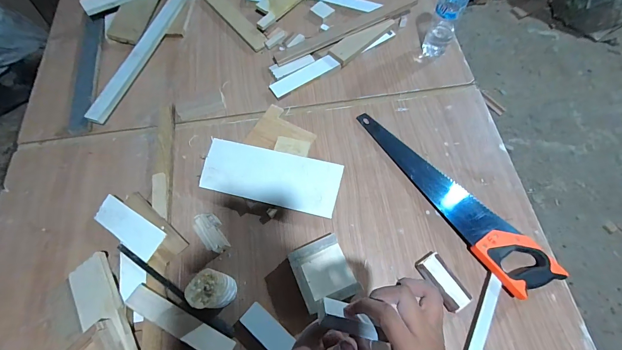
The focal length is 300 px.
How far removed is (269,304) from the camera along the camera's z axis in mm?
607

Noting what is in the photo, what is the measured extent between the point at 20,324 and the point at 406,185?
2.806 feet

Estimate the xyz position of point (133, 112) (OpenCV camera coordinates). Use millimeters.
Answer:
(-464, -164, 790)

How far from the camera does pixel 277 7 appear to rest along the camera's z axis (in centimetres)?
92.2

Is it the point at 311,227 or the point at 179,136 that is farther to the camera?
the point at 179,136

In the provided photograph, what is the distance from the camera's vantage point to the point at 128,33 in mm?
906

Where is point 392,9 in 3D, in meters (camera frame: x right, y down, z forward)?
(0.236, -0.478, 0.869)

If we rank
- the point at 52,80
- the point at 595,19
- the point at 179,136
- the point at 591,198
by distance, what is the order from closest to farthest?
the point at 179,136 < the point at 52,80 < the point at 591,198 < the point at 595,19

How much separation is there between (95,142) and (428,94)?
2.843 ft

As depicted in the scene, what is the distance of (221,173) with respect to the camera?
2.252 feet

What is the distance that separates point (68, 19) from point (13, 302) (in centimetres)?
80.7

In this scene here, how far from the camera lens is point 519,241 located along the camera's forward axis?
1.975 feet

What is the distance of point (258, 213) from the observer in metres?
0.673

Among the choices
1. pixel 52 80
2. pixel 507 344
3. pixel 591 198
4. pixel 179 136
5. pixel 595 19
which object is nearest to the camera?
pixel 507 344

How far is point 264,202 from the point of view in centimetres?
67.2

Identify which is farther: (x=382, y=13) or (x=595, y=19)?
(x=595, y=19)

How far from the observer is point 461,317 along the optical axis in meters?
0.573

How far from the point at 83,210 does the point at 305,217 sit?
0.515 metres

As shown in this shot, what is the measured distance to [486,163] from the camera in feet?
2.342

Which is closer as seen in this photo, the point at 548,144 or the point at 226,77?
the point at 226,77

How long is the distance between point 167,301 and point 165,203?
209mm

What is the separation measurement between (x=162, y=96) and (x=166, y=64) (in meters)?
0.116

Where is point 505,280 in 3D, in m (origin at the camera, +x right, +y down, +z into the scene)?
(0.370, 0.202, 0.575)
